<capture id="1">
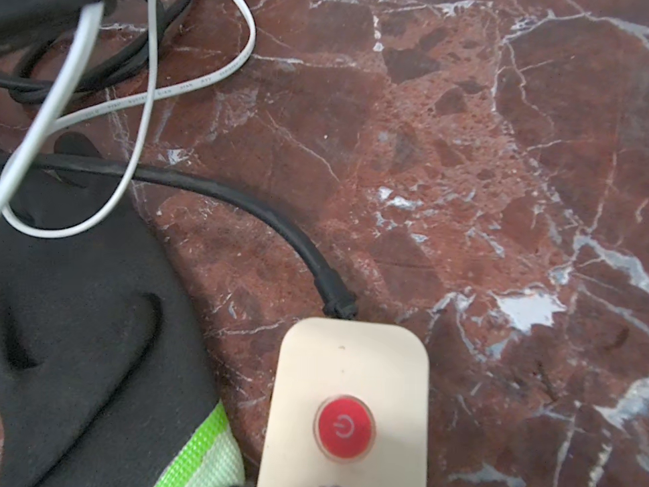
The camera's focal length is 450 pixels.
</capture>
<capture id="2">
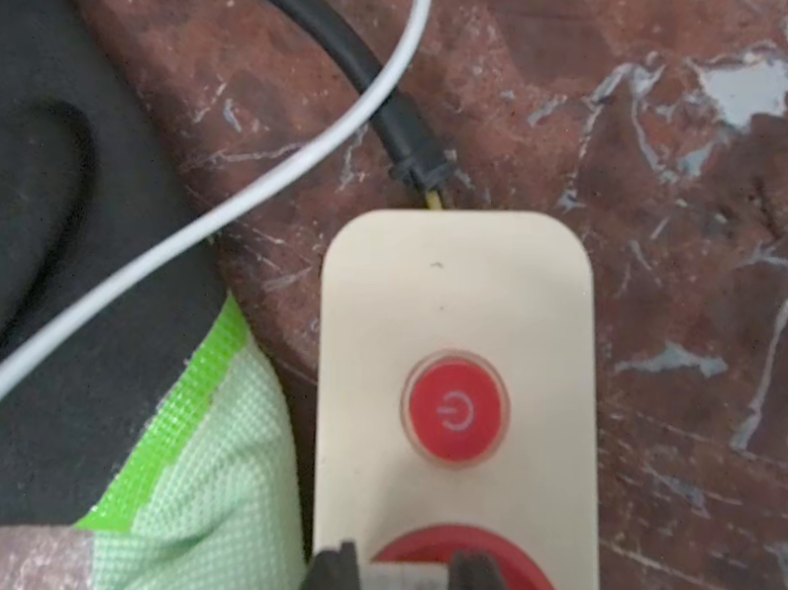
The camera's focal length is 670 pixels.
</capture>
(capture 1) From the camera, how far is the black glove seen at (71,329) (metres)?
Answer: 0.187 m.
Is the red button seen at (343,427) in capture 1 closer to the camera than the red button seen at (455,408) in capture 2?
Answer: No.
